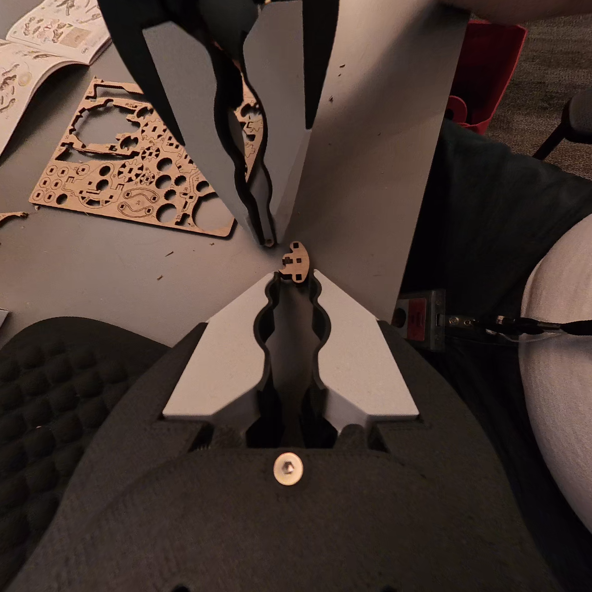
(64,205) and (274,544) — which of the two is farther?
(64,205)

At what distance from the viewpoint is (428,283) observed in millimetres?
299

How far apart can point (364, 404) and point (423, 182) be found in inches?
6.13

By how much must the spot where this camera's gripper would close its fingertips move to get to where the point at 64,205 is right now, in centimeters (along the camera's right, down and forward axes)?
(-18.0, -5.7, 4.1)

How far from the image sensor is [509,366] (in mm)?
232

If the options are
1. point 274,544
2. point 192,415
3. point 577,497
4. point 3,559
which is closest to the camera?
point 274,544

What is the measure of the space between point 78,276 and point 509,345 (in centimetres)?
36.6

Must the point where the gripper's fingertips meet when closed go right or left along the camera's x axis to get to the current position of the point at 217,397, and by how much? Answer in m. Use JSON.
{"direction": "left", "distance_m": 0.021}

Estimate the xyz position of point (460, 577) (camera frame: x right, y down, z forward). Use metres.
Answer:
(0.025, 0.043, 0.038)

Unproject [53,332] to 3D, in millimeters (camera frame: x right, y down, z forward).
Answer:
(-144, 22, 147)

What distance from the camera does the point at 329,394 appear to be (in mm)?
69

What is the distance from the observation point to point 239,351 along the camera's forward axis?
0.08 metres

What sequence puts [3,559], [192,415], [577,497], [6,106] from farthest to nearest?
[6,106]
[577,497]
[3,559]
[192,415]

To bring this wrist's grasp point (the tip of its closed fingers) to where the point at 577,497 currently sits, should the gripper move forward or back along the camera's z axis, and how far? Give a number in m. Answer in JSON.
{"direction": "forward", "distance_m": 0.025}

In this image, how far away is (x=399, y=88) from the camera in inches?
7.37

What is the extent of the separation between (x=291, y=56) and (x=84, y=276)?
18.6 cm

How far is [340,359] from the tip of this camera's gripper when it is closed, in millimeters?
82

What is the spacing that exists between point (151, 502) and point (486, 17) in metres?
0.35

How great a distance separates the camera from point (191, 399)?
0.222 feet

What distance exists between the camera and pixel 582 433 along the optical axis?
0.17 metres

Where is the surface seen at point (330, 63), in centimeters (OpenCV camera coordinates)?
(2.8, -19.1, 20.4)

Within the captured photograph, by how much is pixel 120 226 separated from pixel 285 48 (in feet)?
0.52

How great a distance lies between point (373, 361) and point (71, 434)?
156 millimetres

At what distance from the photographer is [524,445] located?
0.719 feet

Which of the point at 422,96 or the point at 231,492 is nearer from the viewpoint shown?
the point at 231,492

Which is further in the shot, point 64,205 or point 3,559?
point 64,205

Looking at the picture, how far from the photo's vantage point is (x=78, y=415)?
13.0 centimetres
